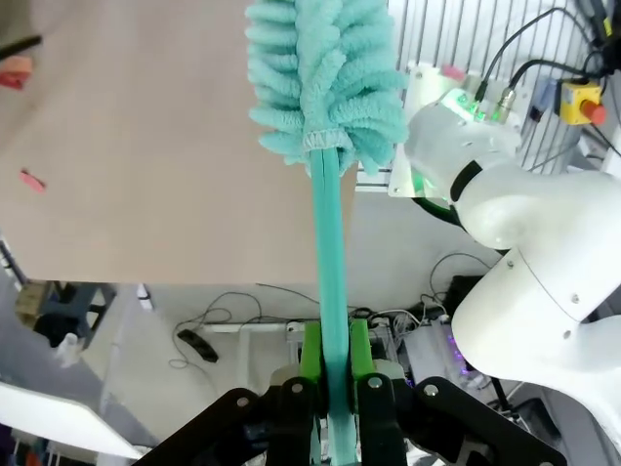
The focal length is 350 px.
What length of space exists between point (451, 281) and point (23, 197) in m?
1.973

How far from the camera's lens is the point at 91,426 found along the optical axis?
3.210ft

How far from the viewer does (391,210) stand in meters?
1.571

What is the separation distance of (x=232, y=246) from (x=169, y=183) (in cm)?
13.3

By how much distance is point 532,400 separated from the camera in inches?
69.38

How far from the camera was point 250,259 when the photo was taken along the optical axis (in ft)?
1.719

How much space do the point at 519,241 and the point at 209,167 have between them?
366 millimetres

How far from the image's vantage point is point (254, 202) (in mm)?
463

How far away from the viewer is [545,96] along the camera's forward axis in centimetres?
50.9

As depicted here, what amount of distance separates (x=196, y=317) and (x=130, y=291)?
0.432m

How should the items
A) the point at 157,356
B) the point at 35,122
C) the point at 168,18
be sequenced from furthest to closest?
the point at 157,356
the point at 35,122
the point at 168,18

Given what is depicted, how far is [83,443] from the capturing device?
112.3cm

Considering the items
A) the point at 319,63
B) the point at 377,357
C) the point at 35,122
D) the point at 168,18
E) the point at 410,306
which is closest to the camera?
the point at 319,63

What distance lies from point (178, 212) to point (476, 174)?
1.276 feet

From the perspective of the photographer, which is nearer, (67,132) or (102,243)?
(67,132)

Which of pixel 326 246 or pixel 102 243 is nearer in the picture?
pixel 326 246

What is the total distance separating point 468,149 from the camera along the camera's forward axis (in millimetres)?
430

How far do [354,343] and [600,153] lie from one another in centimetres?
73.2

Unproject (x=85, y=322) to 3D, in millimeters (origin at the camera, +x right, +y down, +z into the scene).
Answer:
(-1089, 428, 1433)

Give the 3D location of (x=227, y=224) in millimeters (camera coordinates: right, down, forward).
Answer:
(-114, -12, 482)

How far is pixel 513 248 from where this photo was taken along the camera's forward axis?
1.053 ft

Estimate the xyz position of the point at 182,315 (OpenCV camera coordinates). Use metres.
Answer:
(-0.754, 0.478, 1.948)

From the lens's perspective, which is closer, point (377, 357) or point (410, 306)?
point (377, 357)
